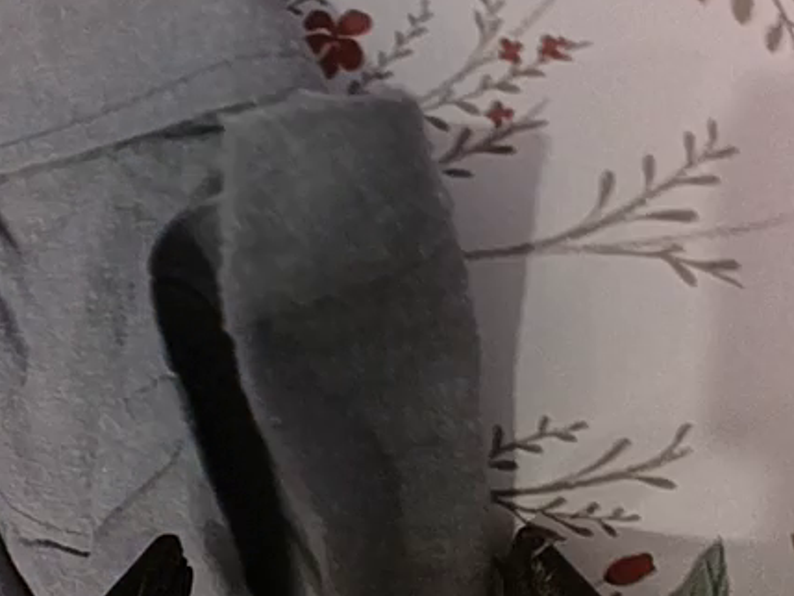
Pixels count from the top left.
How far ahead of your fingertips is the grey cloth near [156, 278], counting only the way the gripper faces?
[A] 8 centimetres [B] 2 centimetres [C] 1 centimetre [D] 4 centimetres

D

The grey cloth near [156, 278] is on the left or the right of the end effector?
[A] left [B] right

A

How much should the hand move up or down, in its own frame, to line up with the grey cloth near [156, 278]?
[A] down 3 centimetres [B] up 3 centimetres

B

